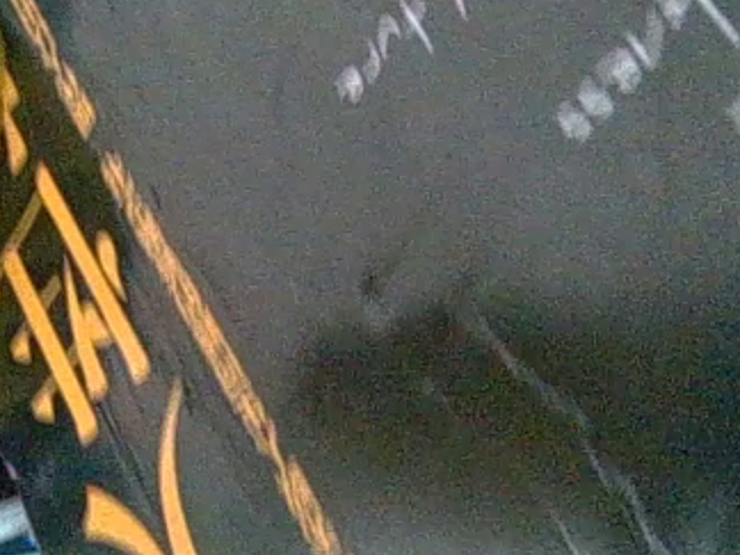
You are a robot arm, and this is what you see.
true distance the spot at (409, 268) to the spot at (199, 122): 3 centimeters.
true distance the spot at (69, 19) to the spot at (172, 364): 4 centimeters.
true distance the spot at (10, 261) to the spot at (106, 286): 2 centimeters.
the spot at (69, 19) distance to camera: 11 centimeters.
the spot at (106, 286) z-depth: 11 centimeters.
